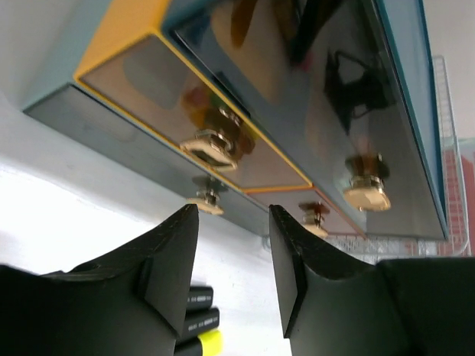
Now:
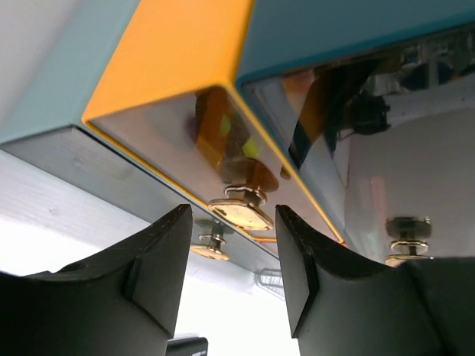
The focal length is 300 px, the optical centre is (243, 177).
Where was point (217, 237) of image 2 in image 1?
[212, 193]
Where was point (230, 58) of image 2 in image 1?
[161, 14]
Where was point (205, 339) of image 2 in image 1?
[211, 288]
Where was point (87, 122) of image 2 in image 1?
[78, 80]
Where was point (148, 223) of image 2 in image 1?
[152, 182]
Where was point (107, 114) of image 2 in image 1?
[91, 69]
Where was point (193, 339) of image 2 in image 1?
[199, 287]
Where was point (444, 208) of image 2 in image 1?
[372, 135]
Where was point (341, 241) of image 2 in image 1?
[310, 186]
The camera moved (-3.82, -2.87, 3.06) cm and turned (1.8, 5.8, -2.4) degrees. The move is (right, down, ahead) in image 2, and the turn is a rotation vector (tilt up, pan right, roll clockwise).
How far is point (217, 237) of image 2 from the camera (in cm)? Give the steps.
Same point in image 1: (212, 193)
Lens distortion: small
Corrected for the turn = (212, 193) rotated by (-1.8, -5.8, 2.4) degrees = (180, 201)
Parallax in x = 180 − 217 = -37 px
Pixels from centre = 180 − 243 = -63 px
Depth = (focal length × move right − pixels from centre × move ahead) / parallax = (300 × (-3.82) − (-63) × 3.06) / (-37) = (-1146 − (-192.78)) / (-37) = -953.22 / (-37) = 25.8 cm
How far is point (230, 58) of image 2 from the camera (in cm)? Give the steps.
Same point in image 1: (161, 14)
Lens distortion: small
Corrected for the turn = (161, 14) rotated by (-1.8, -5.8, 2.4) degrees = (136, 17)
Parallax in x = 136 − 230 = -94 px
Pixels from centre = 136 − 243 = -107 px
Depth = (focal length × move right − pixels from centre × move ahead) / parallax = (300 × (-3.82) − (-107) × 3.06) / (-94) = (-1146 − (-327.42)) / (-94) = -818.58 / (-94) = 8.7 cm
